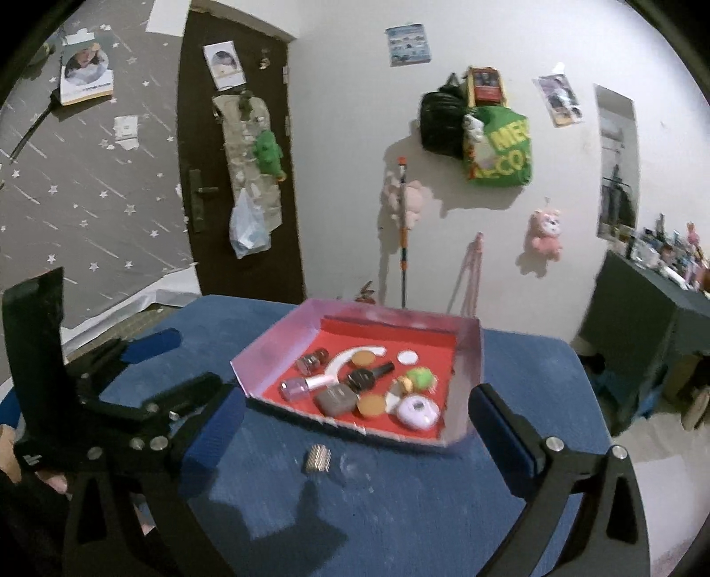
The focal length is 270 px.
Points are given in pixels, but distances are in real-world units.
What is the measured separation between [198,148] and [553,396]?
4.290 feet

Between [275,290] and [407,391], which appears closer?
[407,391]

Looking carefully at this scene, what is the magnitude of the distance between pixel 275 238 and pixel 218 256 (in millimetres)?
436

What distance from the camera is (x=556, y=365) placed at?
14.70 inches

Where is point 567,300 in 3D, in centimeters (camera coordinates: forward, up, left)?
(119.1, 4.2, -119.1)

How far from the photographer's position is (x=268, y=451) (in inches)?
11.30

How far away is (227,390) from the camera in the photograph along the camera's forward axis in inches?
3.87

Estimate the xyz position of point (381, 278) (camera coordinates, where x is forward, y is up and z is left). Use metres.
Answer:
(1.579, 0.172, -0.151)

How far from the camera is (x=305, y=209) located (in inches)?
61.29

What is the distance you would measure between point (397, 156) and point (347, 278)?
0.784m

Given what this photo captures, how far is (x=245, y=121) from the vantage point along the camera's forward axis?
3.205 feet

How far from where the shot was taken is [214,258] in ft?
3.412

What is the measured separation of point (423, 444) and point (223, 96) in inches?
53.82

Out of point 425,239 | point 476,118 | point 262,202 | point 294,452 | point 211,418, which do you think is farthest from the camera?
point 425,239

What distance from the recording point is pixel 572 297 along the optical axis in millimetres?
1172

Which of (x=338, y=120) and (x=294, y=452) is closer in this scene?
(x=294, y=452)

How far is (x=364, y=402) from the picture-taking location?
0.338 meters
